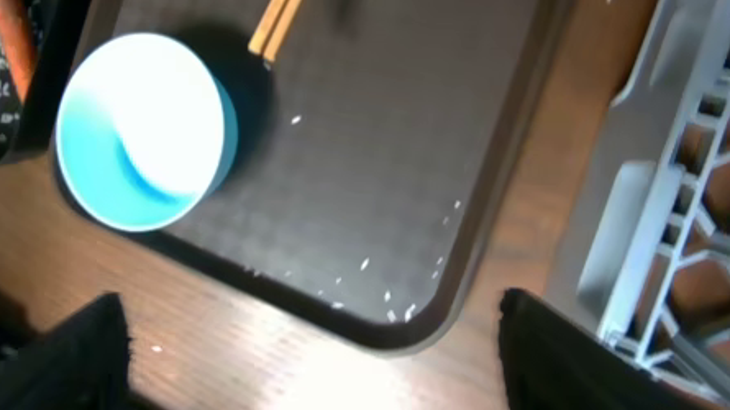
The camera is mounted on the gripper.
(1) Which direction, left or right, aligns the end effector with the tray at pixel (342,228)?
Solution: Right, that's it.
(2) Relative to where the hand is now, is the light-blue cup at pixel (148,118) left or right?
Solution: Looks like left.
(3) Along the approach axis only, how far from the fingertips to the tray at pixel (342,228)? Roughly is fine.
Solution: About 206 mm along the axis.
